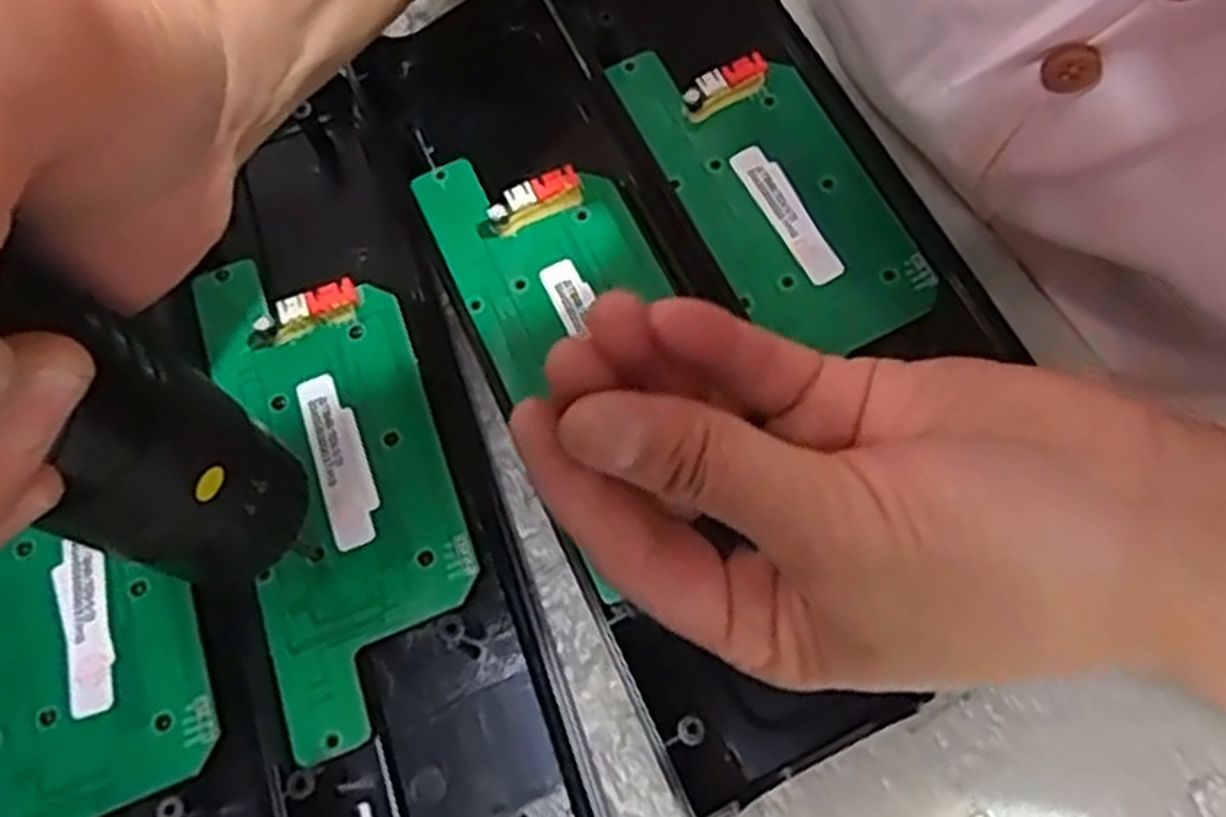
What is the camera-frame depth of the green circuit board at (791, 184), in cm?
29.2
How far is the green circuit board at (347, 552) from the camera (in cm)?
26.5
